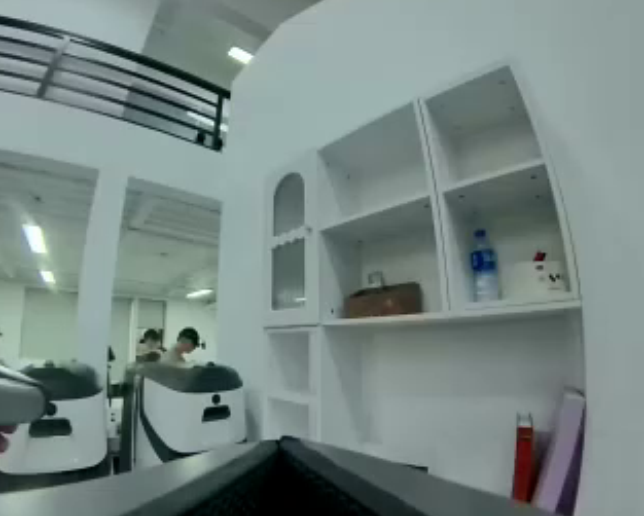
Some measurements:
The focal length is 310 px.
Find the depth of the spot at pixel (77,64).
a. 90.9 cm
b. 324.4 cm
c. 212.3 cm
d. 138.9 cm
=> c.
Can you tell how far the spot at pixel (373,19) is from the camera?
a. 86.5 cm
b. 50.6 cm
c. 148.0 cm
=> c.
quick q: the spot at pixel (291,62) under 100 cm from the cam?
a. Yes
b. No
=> b.
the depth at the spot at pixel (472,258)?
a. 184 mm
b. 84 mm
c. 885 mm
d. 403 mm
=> c.
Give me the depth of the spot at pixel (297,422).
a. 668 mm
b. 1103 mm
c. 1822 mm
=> b.
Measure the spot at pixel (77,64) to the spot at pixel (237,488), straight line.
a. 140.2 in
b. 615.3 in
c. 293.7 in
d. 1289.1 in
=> a.
